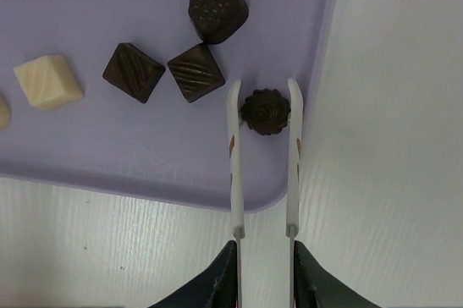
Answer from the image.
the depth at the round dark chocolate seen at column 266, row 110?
Approximately 198 millimetres.
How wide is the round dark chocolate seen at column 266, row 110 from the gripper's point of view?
Approximately 27 millimetres.
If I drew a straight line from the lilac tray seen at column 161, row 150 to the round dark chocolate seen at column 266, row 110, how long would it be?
Approximately 74 millimetres.
